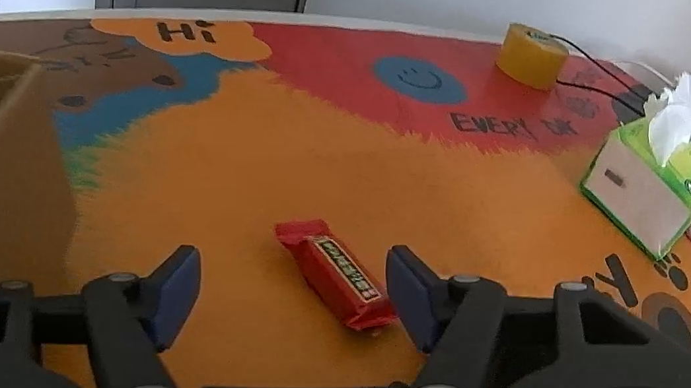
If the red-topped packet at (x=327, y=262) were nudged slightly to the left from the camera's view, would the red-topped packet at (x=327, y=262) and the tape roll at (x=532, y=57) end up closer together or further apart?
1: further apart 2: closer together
1
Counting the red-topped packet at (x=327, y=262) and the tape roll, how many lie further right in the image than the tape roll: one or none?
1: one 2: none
2
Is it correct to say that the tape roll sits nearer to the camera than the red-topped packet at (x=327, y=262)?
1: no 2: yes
1
